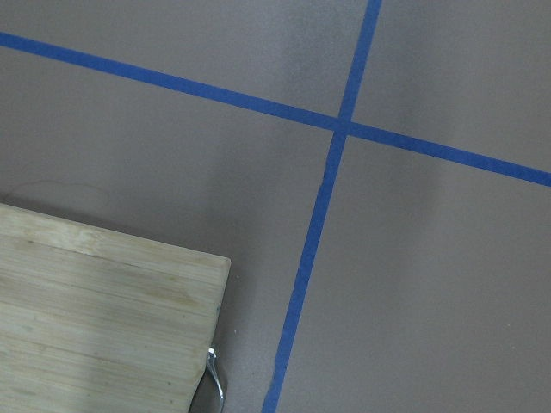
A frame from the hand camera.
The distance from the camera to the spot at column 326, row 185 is 30.2 centimeters.
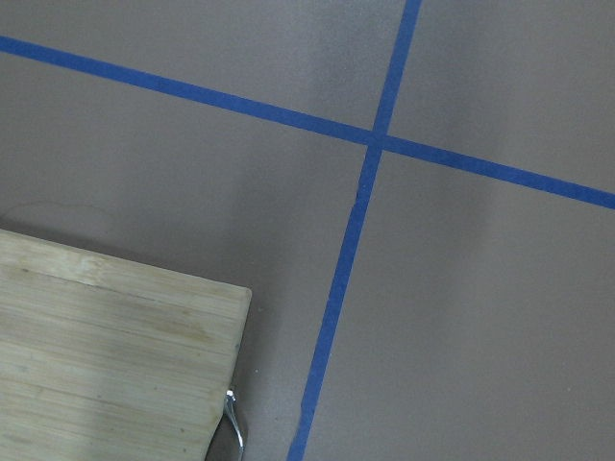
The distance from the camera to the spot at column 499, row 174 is 30.3 centimeters.
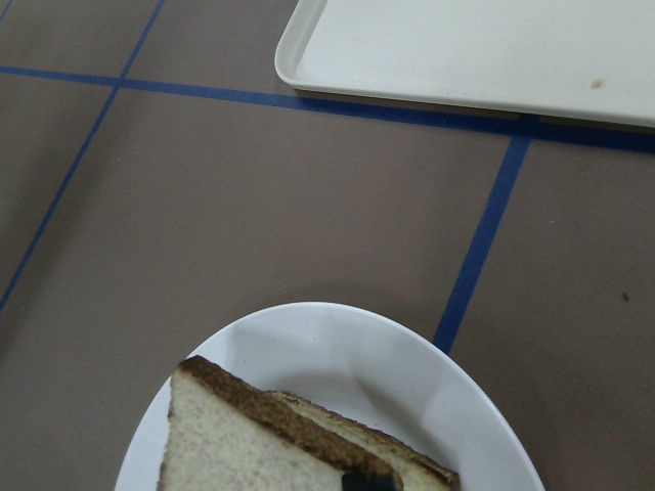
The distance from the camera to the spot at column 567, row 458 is 19.5 centimeters.
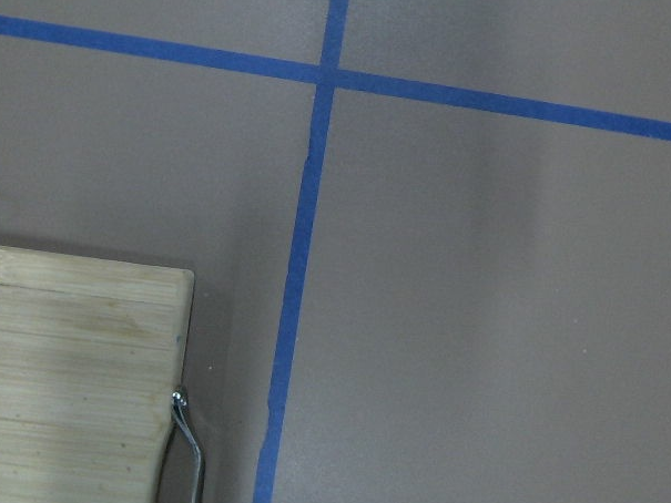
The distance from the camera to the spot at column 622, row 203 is 29.3 centimeters.
